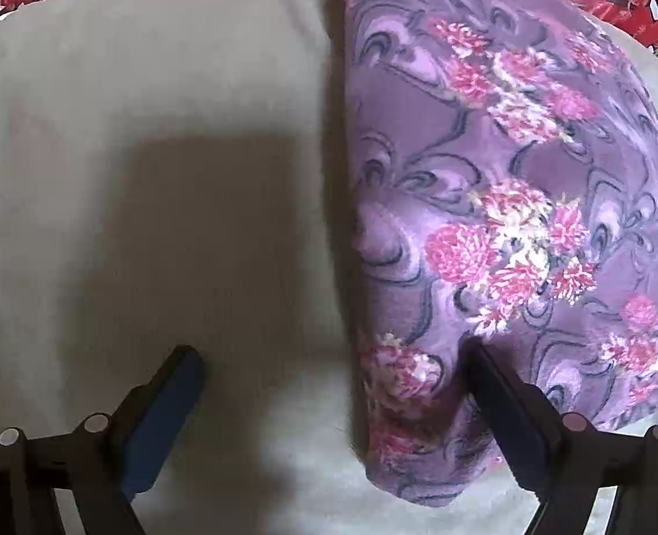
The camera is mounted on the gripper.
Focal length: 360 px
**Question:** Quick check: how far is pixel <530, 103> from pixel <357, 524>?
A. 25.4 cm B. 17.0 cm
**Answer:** B

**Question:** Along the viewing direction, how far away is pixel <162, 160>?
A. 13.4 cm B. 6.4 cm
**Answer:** A

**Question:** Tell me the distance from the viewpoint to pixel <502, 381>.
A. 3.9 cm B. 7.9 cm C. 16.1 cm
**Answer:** B

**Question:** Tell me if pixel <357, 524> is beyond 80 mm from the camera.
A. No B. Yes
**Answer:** B

